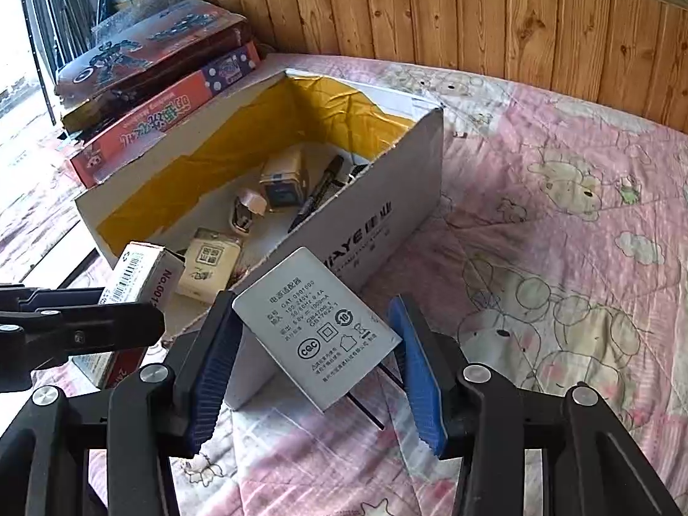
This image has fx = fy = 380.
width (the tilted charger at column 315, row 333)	3.0 centimeters
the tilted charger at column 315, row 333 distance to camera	10.1 centimeters
